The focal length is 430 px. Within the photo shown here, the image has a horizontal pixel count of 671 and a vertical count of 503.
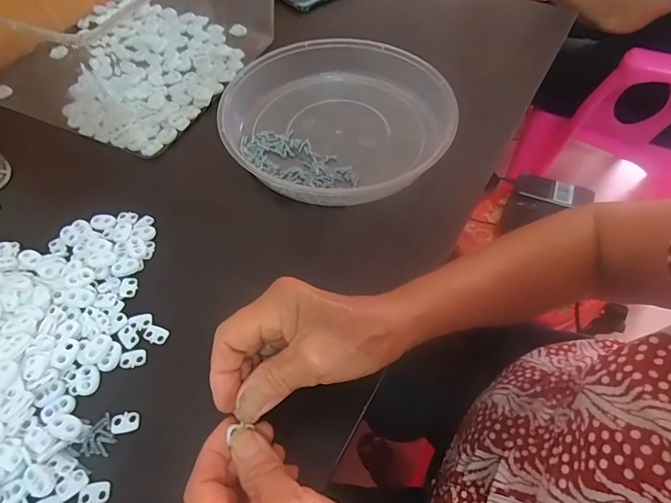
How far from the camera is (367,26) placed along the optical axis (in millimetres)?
759

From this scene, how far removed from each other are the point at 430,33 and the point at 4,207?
669 mm

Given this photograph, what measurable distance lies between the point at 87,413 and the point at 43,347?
0.204ft

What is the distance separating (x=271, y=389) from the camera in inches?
9.74

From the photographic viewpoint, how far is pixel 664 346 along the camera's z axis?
9.84 inches

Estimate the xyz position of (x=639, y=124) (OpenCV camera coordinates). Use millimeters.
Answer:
(615, -256, 876)

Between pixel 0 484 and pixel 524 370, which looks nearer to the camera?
pixel 0 484

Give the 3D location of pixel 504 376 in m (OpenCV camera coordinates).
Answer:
(0.164, 0.121, 0.416)

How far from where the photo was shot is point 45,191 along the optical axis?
0.43 meters

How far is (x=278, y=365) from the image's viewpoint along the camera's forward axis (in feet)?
0.81

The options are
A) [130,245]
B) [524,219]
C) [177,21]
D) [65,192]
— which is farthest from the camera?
[524,219]

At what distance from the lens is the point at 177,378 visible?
32.3cm

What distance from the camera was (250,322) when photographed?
9.32 inches

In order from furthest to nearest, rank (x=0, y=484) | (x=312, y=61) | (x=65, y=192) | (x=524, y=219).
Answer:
(x=524, y=219)
(x=312, y=61)
(x=65, y=192)
(x=0, y=484)

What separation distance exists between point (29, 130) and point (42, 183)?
89mm

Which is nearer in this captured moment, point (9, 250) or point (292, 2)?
point (9, 250)

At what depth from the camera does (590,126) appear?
36.15 inches

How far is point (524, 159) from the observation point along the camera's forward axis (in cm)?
106.2

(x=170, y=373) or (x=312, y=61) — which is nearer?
(x=170, y=373)

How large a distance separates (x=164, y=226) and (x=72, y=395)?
0.16 m

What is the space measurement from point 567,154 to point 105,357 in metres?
1.40

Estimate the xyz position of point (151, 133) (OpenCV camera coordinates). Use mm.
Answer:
(-196, -126, 463)

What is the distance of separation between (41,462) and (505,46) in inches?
31.77
